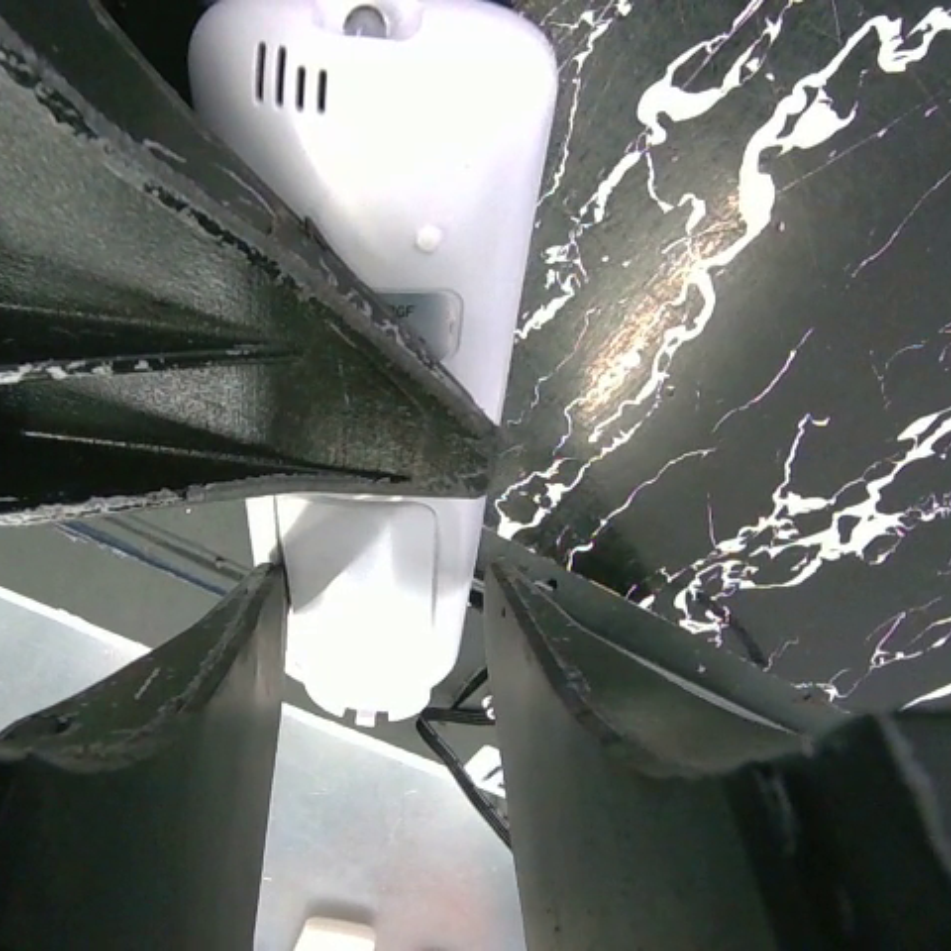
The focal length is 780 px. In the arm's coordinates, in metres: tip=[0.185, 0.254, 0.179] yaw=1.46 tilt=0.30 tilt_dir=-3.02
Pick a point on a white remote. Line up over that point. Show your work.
White remote: at (397, 117)
Going straight down, the gripper lands at: (388, 584)
Offset right in the image: about 0.004 m
Offset up in the image: about 0.085 m
Image right, in the arm's axes = (cos(yaw), sin(yaw)) = (cos(1.46), sin(1.46)) = (0.111, 0.994)
Image up, in the arm's axes = (-sin(yaw), cos(yaw)) = (-0.994, 0.111)
Move = offset right * image right + offset up * image up = 0.004 * (0.111, 0.994) + 0.085 * (-0.994, 0.111) = (-0.084, 0.013) m
Goal = tip + move = (0.185, 0.254) + (-0.084, 0.013) = (0.101, 0.267) m
Distance to move = sqrt((-0.084)^2 + 0.013^2) = 0.085 m
Lined up before moving (within 0.02 m)? 0.085 >= 0.02, so no
